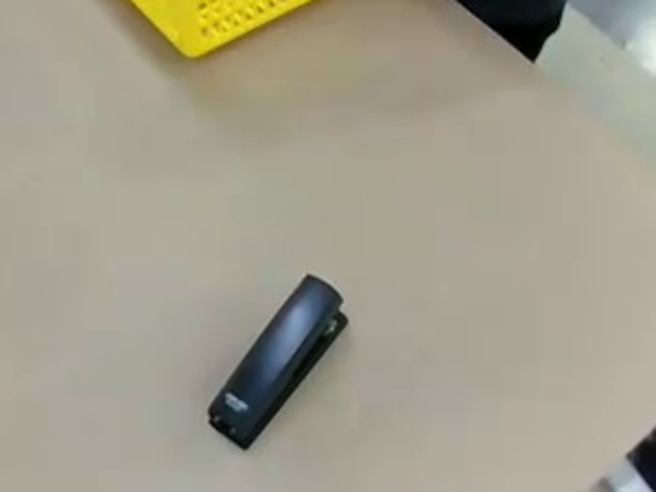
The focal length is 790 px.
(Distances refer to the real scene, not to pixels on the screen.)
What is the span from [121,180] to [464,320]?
0.29m

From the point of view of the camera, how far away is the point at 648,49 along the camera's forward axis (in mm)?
2027

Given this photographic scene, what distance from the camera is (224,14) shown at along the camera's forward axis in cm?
65.1

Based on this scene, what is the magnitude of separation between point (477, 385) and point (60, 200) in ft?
1.16

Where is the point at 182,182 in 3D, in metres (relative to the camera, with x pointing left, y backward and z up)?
(0.115, -0.622, 0.051)

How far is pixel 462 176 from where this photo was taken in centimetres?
63.2

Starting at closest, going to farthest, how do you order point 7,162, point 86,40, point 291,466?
1. point 291,466
2. point 7,162
3. point 86,40

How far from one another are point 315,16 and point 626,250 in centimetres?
34.9

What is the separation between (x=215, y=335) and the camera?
0.55 meters

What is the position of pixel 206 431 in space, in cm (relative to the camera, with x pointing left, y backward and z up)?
(7.9, -51.6, -12.5)

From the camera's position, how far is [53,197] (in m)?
0.61

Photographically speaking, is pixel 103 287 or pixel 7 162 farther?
pixel 7 162

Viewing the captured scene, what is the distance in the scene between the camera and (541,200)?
2.040 ft

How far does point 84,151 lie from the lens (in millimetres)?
636

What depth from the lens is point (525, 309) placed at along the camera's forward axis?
0.57 m

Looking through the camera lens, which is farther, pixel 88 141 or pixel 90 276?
pixel 88 141

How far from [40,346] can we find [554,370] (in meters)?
0.37

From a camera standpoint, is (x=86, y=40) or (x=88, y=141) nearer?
(x=88, y=141)

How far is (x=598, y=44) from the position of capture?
2013 mm

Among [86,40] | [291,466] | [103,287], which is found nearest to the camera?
[291,466]

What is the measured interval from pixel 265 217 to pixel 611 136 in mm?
309

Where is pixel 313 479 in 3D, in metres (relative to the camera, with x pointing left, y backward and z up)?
(0.007, -0.502, -0.152)

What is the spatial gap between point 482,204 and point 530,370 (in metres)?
0.14
